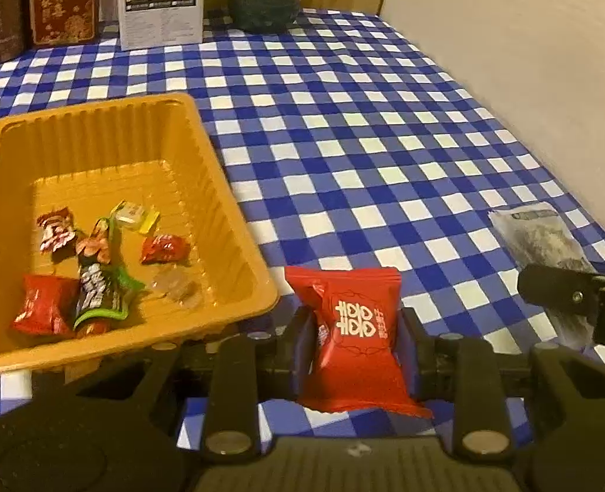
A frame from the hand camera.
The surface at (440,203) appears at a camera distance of 18 in.
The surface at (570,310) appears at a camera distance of 6 in.
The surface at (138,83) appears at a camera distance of 21 in.
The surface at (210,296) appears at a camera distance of 14 in.
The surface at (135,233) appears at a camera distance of 15 in.
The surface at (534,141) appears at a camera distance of 22 in.
